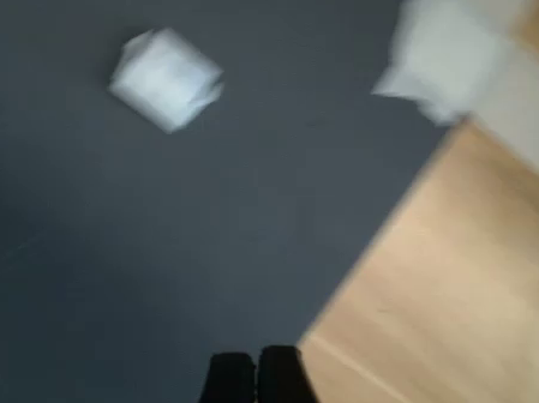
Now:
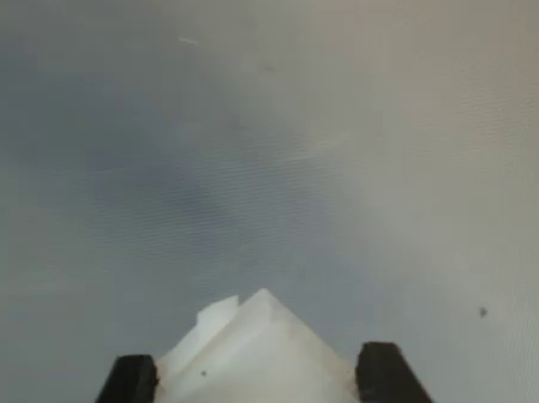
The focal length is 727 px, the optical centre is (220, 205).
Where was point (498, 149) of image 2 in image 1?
[284, 5]
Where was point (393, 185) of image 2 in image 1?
[223, 37]
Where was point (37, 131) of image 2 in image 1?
out of view
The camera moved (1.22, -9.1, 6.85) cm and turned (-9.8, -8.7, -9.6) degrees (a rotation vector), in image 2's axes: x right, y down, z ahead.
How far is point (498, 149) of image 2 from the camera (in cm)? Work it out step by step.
In image 1: (284, 5)
Lens distortion: small
With the camera's turn undone = (284, 5) rotated by (9.8, 8.7, 9.6) degrees = (453, -120)
Shift in y = -120 − 149 = -269 px
Pixels from centre = -120 − 205 = -325 px
Depth = (focal length × move down − pixels from centre × move ahead) / shift = (727 × (-9.1) − (-325) × 6.85) / (-269) = (-6615.7 − (-2226.25)) / (-269) = -4389.45 / (-269) = 16.3 cm
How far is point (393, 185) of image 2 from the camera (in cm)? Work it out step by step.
In image 1: (223, 37)
Lens distortion: small
With the camera's turn undone = (223, 37) rotated by (9.8, 8.7, 9.6) degrees = (379, -91)
Shift in y = -91 − 185 = -276 px
Pixels from centre = -91 − 205 = -296 px
Depth = (focal length × move down − pixels from centre × move ahead) / shift = (727 × (-9.1) − (-296) × 6.85) / (-276) = (-6615.7 − (-2027.6)) / (-276) = -4588.1 / (-276) = 16.6 cm
